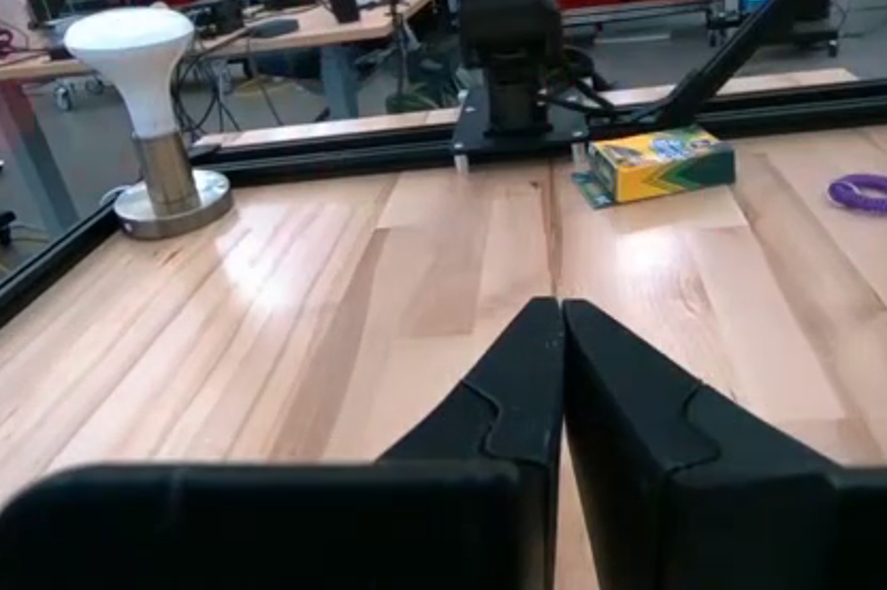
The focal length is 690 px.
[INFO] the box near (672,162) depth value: 20.8 inches
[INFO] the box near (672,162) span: 4.3 inches
